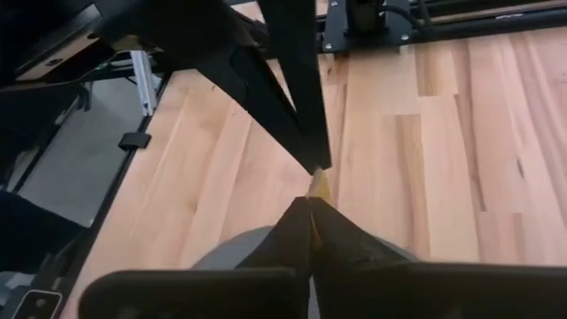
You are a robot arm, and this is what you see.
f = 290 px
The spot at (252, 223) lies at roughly thirty-five centimetres from the camera.
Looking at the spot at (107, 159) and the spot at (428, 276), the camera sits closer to the spot at (428, 276).
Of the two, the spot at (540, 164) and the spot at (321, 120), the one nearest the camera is the spot at (321, 120).
